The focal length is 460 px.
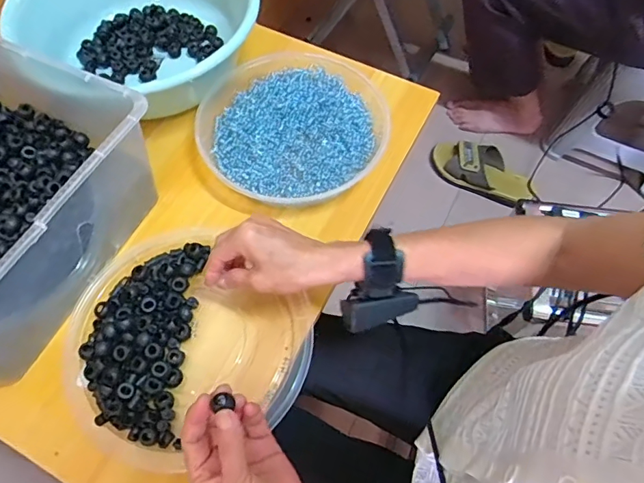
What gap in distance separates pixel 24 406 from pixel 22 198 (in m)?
0.20

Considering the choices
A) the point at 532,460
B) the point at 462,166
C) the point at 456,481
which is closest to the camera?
the point at 532,460

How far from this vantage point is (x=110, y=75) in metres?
0.62

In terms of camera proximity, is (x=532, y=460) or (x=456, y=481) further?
(x=456, y=481)

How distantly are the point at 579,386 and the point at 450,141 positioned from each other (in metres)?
0.99

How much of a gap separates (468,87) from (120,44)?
3.216 feet

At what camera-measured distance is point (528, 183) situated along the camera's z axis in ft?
3.58

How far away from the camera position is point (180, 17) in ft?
2.20

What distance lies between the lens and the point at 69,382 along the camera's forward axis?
44.0cm

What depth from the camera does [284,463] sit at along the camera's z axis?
0.36 m

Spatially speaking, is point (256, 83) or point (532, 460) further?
point (256, 83)

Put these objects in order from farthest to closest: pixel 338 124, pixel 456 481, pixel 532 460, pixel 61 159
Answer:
pixel 338 124 → pixel 61 159 → pixel 456 481 → pixel 532 460

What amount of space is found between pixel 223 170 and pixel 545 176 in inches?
36.08

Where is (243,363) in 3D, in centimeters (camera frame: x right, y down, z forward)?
(-7.8, 12.1, 45.6)

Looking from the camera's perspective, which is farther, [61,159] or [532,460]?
[61,159]

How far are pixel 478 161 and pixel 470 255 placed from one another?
764 mm

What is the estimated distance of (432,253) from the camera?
40.2 cm

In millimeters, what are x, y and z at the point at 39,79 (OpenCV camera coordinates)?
(-295, -169, 483)

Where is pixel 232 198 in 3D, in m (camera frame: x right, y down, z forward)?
(-0.106, -0.051, 0.546)

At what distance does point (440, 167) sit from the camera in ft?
3.68

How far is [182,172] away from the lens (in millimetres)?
592

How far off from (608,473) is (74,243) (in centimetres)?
44.4

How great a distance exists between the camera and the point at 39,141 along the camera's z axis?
1.693 feet
